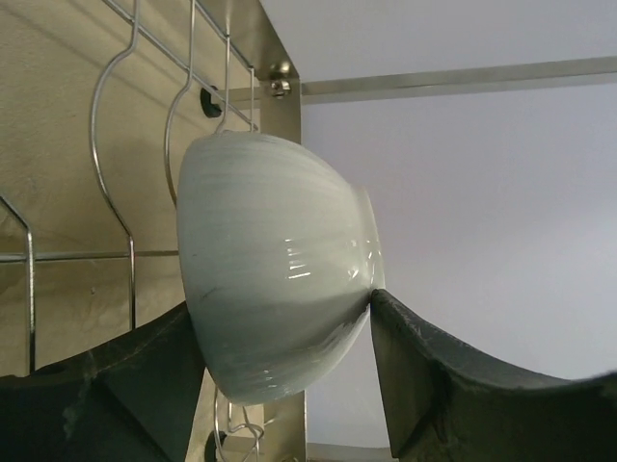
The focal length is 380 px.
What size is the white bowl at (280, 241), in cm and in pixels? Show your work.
Actual size ≈ 8.5 cm
Opposite edges: (255, 133), (305, 387)
Size in the image = √((305 − 255)² + (387 − 133)²) = 259 px
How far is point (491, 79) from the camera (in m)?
0.235
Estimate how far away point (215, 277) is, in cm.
10.1
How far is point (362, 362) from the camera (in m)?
0.633
